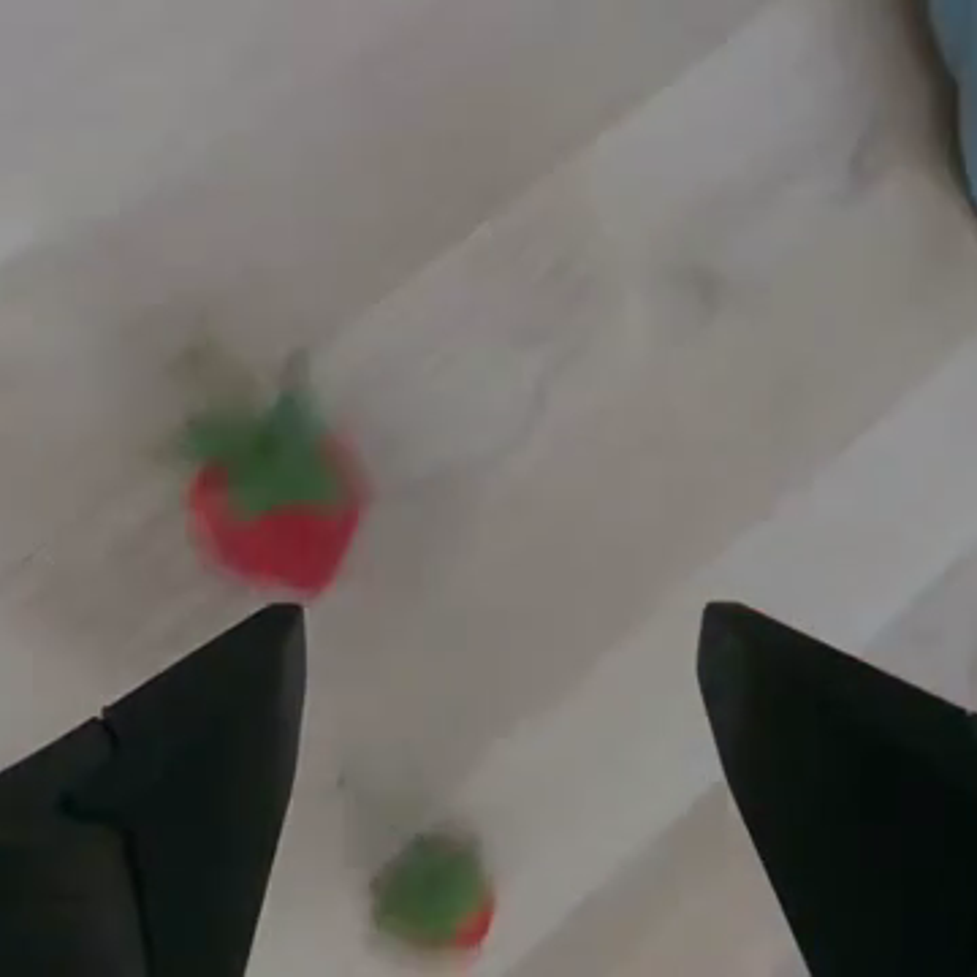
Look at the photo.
- Is the little red strawberry located at <275, 508> within 2 centimetres of the gripper's line of approach? True or false?
- False
- Approach-axis distance from fingertips to the little red strawberry located at <275, 508>, please.
- 4.0 centimetres
